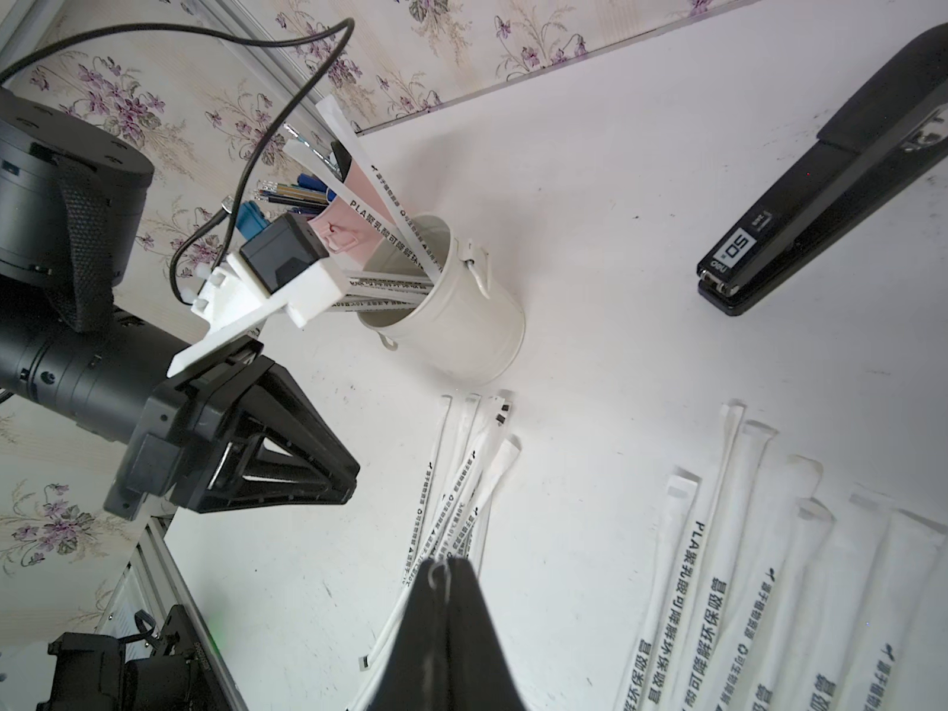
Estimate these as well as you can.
Left/right direction to push the small white bucket located at (463, 329) to the black stapler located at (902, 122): right.
Vertical direction in the photo, the small white bucket located at (463, 329) to the black stapler: up.
